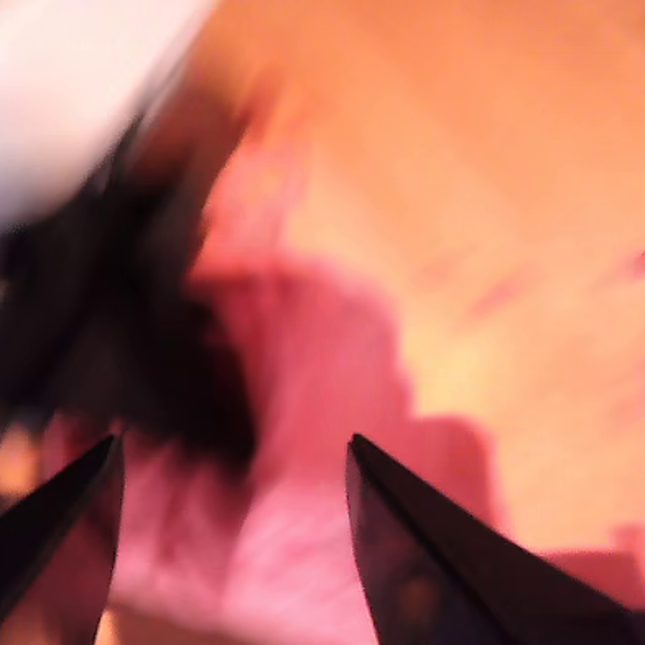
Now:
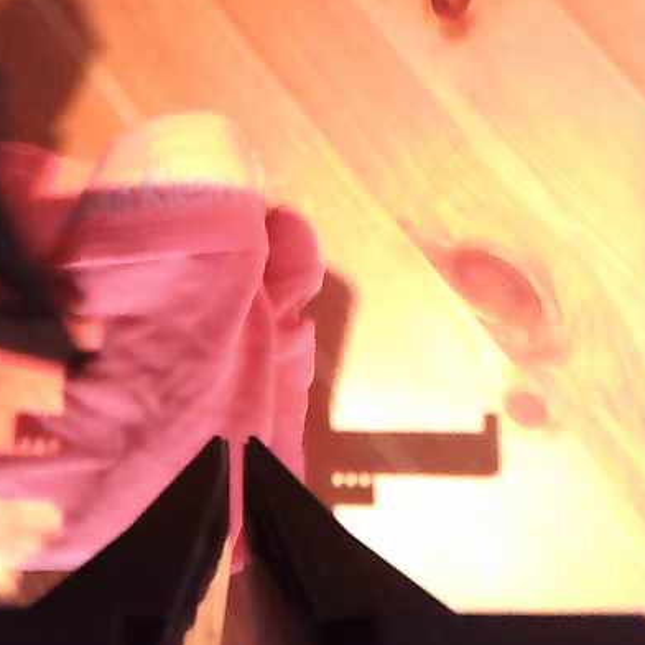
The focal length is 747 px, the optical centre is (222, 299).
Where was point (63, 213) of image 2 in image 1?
moved
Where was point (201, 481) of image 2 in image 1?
on the gripper
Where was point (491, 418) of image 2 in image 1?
out of view
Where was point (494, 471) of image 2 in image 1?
out of view
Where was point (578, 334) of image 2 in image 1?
out of view
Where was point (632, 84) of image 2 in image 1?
out of view
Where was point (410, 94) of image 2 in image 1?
out of view
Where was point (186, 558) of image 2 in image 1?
on the gripper
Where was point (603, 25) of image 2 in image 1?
out of view
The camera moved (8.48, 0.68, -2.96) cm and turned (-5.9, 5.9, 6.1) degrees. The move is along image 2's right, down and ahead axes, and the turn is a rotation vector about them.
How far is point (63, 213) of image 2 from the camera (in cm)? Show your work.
Match in image 1: it moved, so can't triangulate
Depth ≈ 21.9 cm
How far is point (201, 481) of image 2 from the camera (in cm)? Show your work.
Match in image 1: it moves with the camera, so can't triangulate
Depth ≈ 11.0 cm
